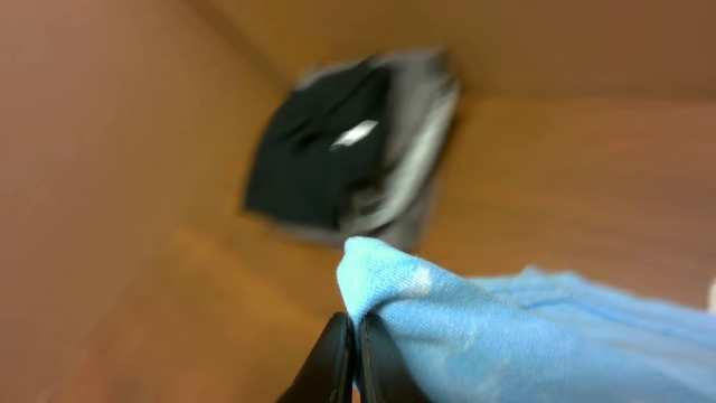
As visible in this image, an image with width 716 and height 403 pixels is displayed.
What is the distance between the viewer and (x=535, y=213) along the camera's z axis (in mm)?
364

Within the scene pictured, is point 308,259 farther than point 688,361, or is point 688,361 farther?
point 308,259

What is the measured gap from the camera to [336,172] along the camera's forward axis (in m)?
0.414

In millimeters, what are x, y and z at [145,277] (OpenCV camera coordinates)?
(-418, 154, 722)

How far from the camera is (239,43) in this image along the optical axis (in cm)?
74.1

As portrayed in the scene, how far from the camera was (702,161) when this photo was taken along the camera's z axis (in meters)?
0.309

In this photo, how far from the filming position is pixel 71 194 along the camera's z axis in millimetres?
626

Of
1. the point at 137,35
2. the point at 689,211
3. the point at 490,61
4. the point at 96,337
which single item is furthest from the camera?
the point at 96,337

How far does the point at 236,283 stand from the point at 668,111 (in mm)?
571

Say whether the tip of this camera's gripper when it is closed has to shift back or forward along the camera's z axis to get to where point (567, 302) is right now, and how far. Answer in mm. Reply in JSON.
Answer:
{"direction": "forward", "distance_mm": 210}

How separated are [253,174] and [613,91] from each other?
17.90 inches

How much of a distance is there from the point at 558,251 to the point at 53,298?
0.812 meters

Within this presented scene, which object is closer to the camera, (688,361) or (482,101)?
(688,361)

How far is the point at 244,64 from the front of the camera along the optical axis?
0.759 m

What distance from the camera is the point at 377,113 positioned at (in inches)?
16.71

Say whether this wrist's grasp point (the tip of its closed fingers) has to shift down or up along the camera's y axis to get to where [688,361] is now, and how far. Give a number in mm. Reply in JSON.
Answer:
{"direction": "down", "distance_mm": 73}

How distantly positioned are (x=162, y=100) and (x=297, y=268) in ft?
1.424

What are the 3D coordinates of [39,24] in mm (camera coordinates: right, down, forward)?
(-477, -266, 545)

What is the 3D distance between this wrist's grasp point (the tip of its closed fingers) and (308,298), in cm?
38.4

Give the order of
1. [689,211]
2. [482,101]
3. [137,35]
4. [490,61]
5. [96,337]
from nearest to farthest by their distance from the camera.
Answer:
1. [689,211]
2. [490,61]
3. [482,101]
4. [137,35]
5. [96,337]

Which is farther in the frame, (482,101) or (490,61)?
(482,101)

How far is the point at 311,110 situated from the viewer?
0.497 meters

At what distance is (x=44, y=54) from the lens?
1.823 feet

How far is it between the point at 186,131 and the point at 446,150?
522 mm

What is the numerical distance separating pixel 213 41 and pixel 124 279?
50.3 centimetres

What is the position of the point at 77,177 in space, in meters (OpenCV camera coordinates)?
(-0.482, -0.039, 0.625)

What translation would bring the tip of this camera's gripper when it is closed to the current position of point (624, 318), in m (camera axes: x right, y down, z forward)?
(0.208, 0.057, 0.182)
